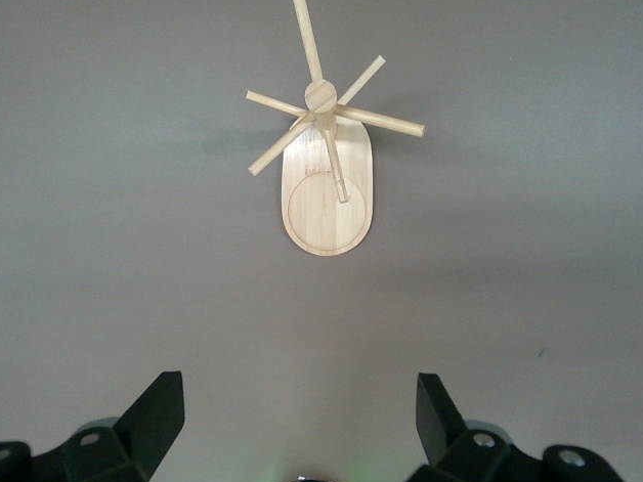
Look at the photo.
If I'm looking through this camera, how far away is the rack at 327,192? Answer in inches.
Approximately 23.6 inches.

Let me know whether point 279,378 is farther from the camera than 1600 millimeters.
no

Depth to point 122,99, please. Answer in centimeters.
Somewhere near 59.5 centimeters.

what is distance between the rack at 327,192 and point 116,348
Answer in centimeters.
I get 44.4 centimeters.

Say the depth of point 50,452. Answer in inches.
Roughly 4.2 inches from the viewpoint.

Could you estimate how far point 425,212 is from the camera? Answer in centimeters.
Roughly 61.0 centimeters from the viewpoint.

